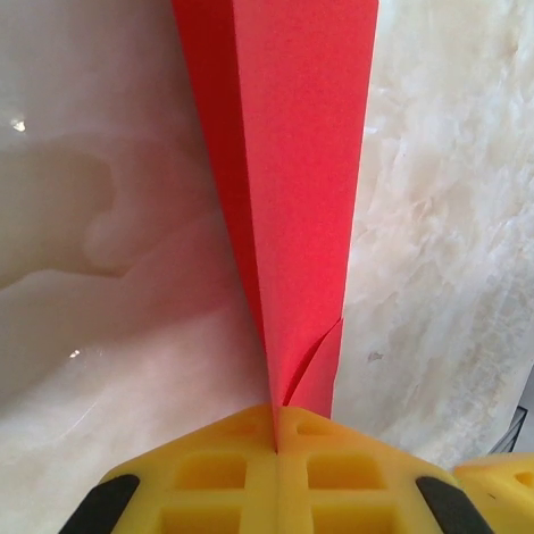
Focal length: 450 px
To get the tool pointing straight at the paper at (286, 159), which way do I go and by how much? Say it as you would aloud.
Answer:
zero centimetres to the right, five centimetres up
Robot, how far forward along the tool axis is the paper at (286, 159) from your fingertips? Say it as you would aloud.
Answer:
four centimetres
